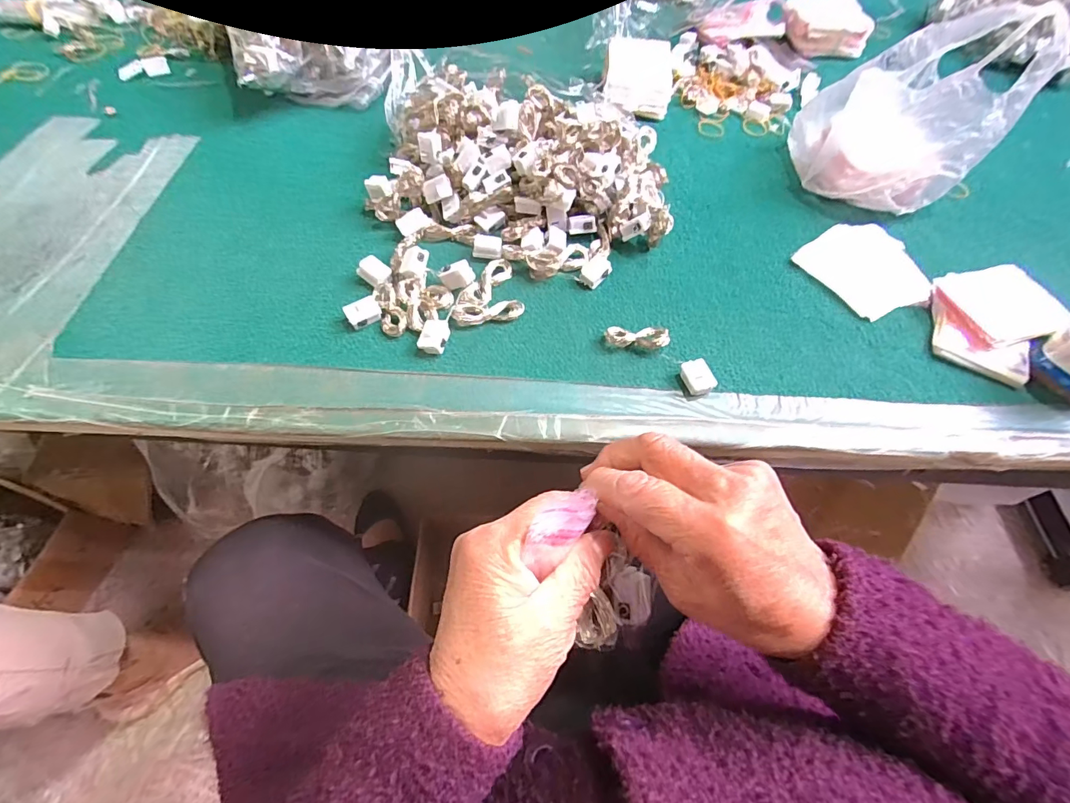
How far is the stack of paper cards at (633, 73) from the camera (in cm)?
57.1
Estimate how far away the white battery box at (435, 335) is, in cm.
38.6
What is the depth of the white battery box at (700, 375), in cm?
38.1
